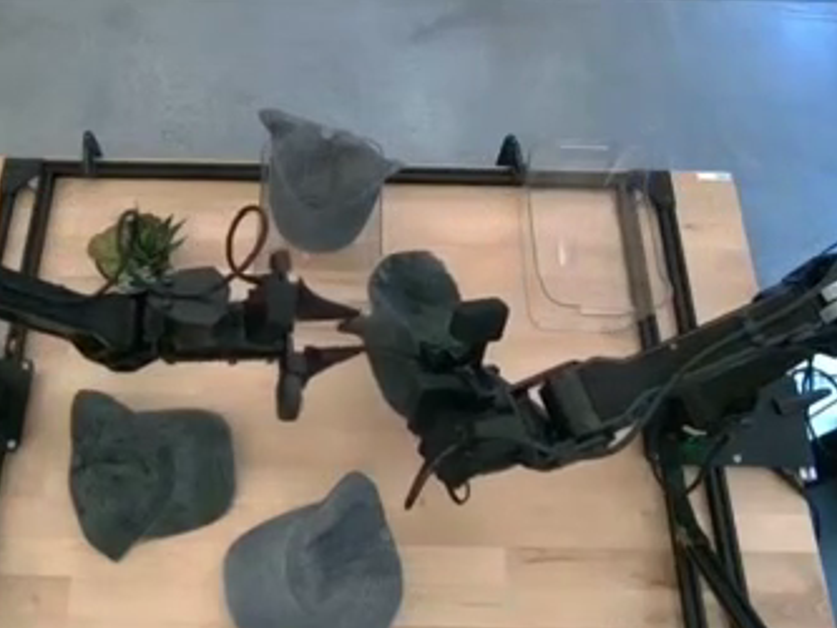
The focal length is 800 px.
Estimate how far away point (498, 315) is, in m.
0.809
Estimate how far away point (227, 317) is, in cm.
83.2
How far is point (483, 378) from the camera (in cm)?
81.3
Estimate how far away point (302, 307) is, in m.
0.873
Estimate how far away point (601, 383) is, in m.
0.701
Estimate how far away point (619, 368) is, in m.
0.701
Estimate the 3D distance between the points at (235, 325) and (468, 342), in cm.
23.9
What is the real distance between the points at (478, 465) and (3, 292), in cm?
45.3
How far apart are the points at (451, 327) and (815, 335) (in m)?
0.316
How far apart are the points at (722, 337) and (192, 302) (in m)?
0.466
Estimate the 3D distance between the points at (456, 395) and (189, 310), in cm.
27.3
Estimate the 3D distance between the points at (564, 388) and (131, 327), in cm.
42.3
